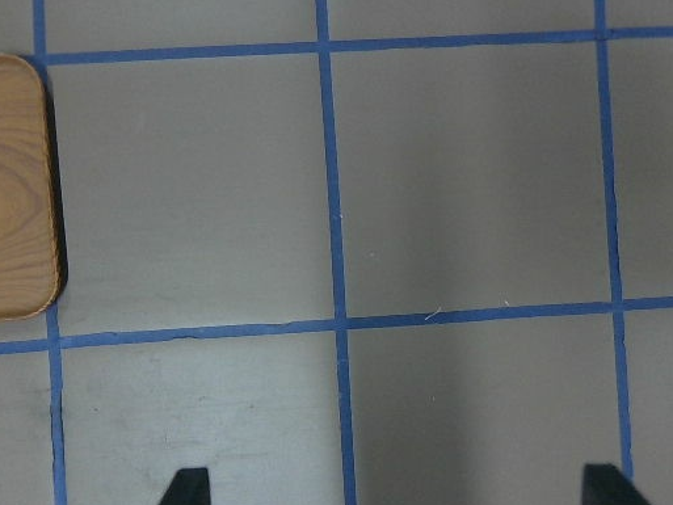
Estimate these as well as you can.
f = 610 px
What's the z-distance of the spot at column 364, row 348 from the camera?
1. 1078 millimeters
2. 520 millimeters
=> 2
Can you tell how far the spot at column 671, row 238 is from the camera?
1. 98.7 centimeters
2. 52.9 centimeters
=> 2
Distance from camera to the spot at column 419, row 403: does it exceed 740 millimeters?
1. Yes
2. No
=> 2
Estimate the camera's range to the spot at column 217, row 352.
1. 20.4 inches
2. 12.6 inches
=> 1
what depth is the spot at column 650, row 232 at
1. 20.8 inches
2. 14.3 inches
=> 1
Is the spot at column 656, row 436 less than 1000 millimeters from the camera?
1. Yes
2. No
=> 1
